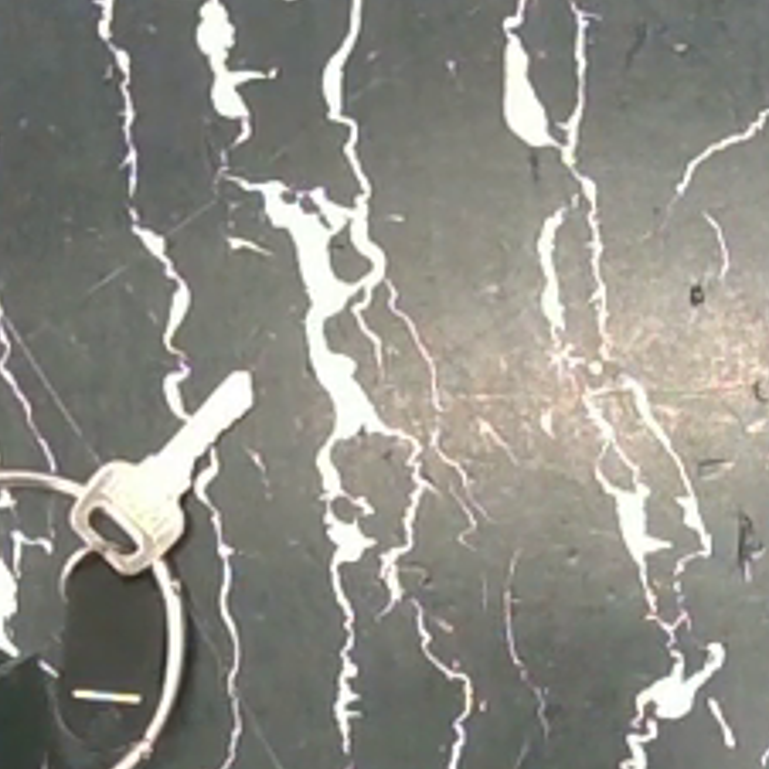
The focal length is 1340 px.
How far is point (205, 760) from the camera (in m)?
0.309
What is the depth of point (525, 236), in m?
0.306
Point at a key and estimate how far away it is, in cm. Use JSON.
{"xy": [124, 512], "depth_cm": 30.9}
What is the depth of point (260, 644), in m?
0.309
